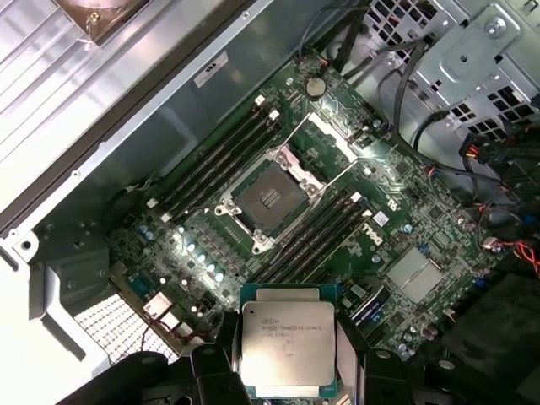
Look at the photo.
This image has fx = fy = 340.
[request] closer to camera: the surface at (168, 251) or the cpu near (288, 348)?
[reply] The cpu near (288, 348)
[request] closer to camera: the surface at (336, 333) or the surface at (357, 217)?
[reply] The surface at (336, 333)
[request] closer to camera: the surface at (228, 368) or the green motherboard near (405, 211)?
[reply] The surface at (228, 368)
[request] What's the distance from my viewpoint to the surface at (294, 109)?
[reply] Approximately 34.7 cm
